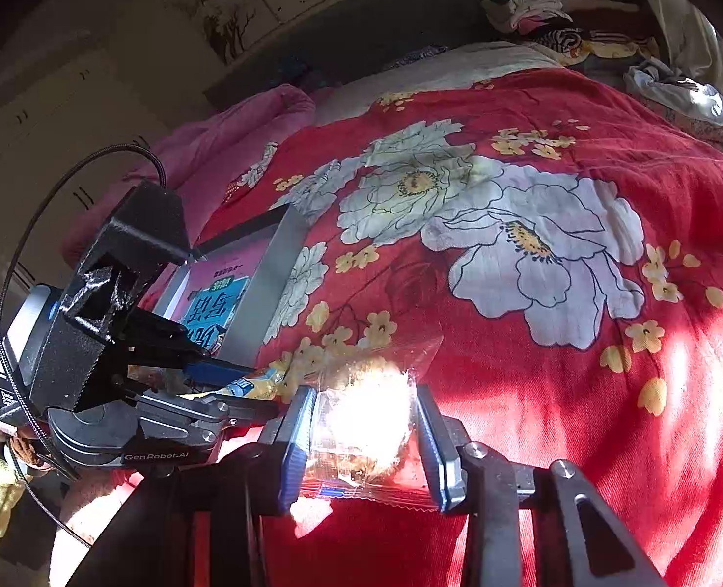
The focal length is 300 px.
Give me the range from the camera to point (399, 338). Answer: 0.164 m.
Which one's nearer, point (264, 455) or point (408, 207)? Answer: Point (264, 455).
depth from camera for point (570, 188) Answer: 0.150 m.
